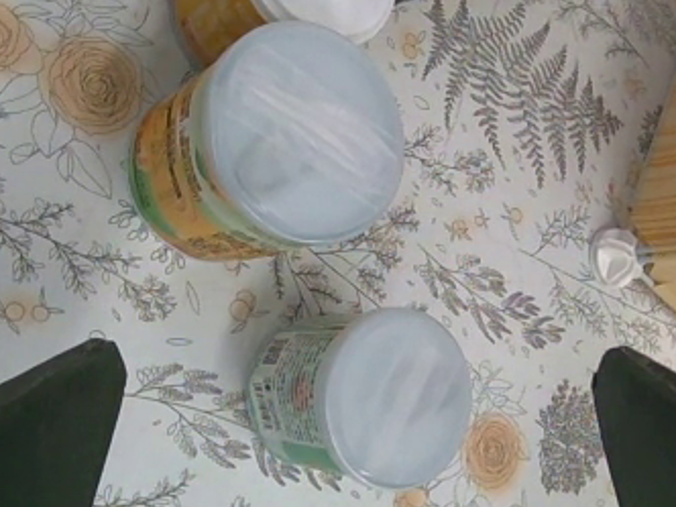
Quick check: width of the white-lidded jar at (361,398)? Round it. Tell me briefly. About 0.06m, judging by the image.
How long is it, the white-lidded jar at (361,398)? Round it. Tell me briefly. 0.09m.
